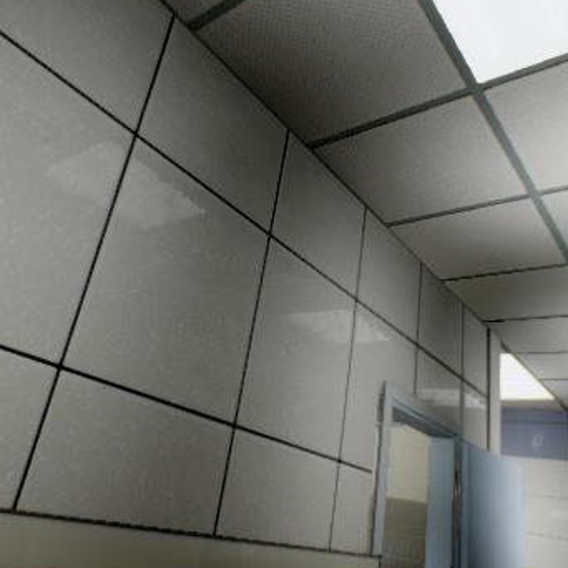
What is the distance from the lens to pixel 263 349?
2.67 meters

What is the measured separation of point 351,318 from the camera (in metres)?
3.39

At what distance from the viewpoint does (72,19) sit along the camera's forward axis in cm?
199

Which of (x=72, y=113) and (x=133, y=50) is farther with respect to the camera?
(x=133, y=50)

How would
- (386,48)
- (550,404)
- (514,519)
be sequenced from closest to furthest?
(386,48)
(514,519)
(550,404)

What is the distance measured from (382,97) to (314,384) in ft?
5.16

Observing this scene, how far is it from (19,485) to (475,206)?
9.99 ft

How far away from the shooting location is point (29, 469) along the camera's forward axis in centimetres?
167

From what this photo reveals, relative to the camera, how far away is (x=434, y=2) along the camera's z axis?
221 cm

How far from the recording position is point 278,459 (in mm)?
2661

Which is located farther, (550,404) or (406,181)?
(550,404)

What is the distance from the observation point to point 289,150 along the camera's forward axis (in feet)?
10.1

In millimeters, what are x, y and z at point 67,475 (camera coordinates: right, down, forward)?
(-739, 648, 1772)

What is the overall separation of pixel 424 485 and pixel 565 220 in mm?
3005

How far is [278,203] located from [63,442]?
1671 mm

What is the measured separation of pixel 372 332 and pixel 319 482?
42.8 inches

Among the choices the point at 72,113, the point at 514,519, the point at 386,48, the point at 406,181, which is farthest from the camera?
the point at 514,519

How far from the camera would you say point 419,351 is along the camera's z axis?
4141mm

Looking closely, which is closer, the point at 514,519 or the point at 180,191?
the point at 180,191

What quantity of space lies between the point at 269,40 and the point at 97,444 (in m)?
1.93

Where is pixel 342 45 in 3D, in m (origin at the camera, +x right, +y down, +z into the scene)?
(0.27, -1.11, 2.47)

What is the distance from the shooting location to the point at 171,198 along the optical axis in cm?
230

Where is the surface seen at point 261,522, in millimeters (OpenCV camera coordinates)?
(-113, 1113, 2511)
